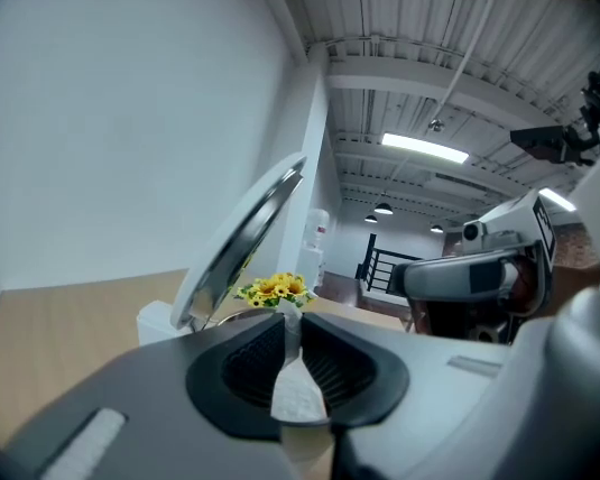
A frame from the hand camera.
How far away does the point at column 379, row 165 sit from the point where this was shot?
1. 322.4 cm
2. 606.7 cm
1
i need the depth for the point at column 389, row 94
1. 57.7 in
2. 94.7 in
1
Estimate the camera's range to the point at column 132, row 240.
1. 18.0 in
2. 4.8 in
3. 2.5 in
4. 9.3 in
1
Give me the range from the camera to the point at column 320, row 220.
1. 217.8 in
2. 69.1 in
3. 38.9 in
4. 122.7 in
2
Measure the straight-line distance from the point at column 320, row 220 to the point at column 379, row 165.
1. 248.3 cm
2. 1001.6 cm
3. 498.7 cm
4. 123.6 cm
1
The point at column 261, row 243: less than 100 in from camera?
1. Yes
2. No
1
